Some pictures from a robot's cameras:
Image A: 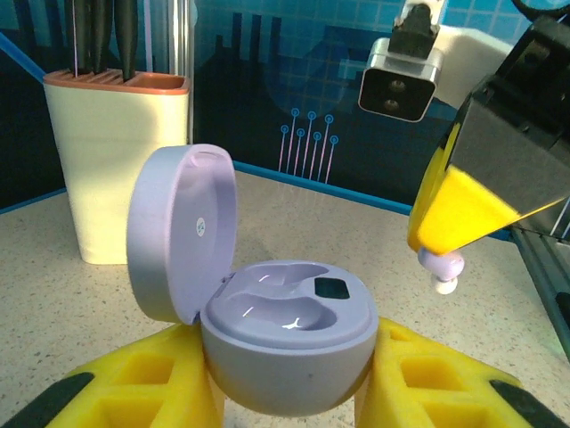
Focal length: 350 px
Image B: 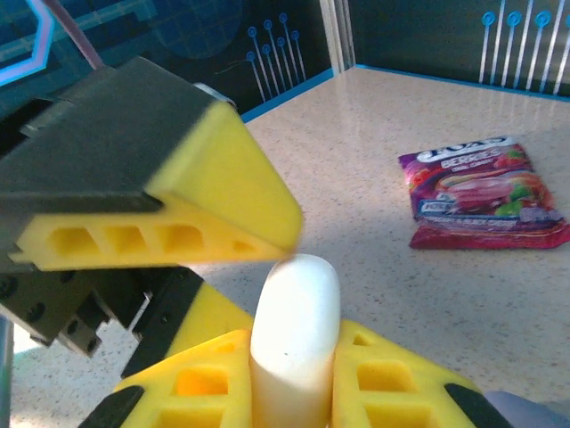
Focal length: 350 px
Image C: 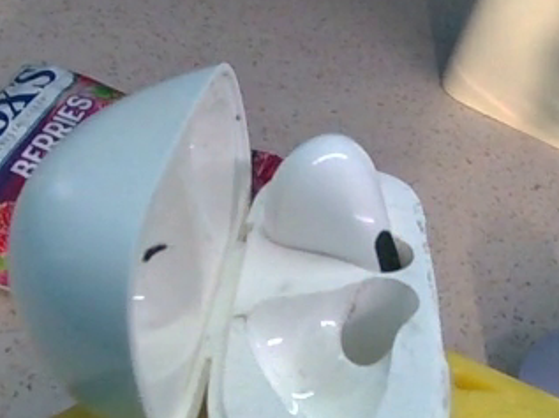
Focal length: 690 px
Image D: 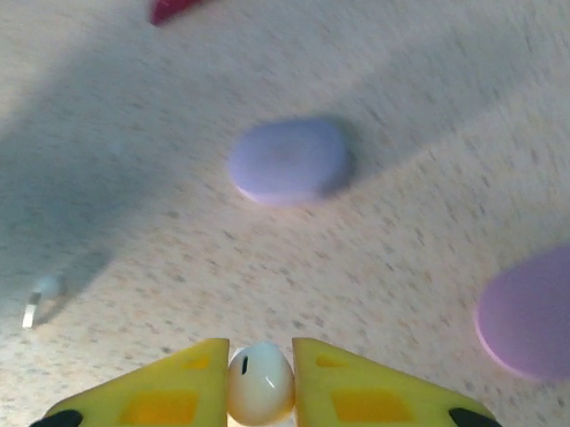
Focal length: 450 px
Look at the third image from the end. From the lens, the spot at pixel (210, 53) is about 0.640 meters away.
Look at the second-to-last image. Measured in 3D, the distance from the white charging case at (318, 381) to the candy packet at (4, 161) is 0.262 meters.
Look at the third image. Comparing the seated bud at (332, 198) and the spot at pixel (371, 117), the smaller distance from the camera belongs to the seated bud at (332, 198).
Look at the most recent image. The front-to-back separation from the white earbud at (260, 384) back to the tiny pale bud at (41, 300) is 0.167 meters.
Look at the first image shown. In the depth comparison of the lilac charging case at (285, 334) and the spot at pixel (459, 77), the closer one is the lilac charging case at (285, 334).
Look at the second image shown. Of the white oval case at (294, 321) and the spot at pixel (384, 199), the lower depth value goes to the white oval case at (294, 321).
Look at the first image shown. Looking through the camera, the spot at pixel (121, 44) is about 0.359 meters away.
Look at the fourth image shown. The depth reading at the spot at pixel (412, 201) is 0.216 meters.
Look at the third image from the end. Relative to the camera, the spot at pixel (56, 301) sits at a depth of 0.117 meters.
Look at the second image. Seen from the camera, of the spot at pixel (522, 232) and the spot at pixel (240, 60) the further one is the spot at pixel (240, 60).
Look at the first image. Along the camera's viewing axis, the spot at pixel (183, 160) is 0.067 meters out.
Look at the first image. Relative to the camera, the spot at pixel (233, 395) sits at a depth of 0.067 meters.
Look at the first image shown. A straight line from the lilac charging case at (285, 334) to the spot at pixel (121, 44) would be 0.396 meters long.
